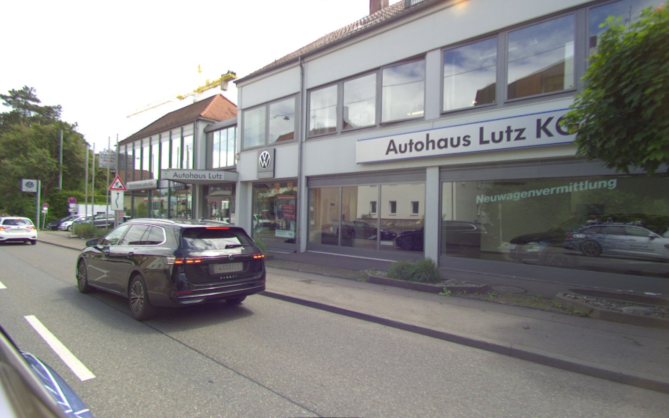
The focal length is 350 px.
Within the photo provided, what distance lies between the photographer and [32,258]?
11.0m

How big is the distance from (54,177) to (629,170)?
189ft

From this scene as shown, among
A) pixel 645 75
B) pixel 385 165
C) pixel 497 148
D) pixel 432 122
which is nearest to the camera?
pixel 645 75

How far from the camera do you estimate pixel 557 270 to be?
797 cm

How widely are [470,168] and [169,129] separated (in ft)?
58.9

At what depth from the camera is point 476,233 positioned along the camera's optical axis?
17.4 m

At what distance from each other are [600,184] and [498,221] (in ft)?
11.7

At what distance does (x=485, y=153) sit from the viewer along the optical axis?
907 centimetres

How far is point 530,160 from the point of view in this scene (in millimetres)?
8357

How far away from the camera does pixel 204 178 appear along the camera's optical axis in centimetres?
1858

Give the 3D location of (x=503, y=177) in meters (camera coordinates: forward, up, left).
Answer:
(14.24, 1.21, -7.14)

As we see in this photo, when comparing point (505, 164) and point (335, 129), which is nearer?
point (505, 164)

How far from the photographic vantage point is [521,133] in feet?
26.9

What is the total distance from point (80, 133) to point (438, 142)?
52.4m

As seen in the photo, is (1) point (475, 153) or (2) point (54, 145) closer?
(1) point (475, 153)

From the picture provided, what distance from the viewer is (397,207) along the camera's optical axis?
60.8 ft

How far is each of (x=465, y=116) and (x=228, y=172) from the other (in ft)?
34.8

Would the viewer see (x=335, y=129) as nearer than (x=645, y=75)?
No

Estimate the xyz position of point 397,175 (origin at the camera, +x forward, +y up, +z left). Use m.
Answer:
(10.75, 0.98, -2.09)

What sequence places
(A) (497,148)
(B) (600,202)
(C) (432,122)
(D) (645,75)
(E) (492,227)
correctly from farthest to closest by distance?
(E) (492,227), (B) (600,202), (C) (432,122), (A) (497,148), (D) (645,75)

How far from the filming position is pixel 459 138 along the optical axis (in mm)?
9161

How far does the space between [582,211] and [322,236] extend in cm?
930

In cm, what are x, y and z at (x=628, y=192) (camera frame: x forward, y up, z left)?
(1167, 52, -1006)
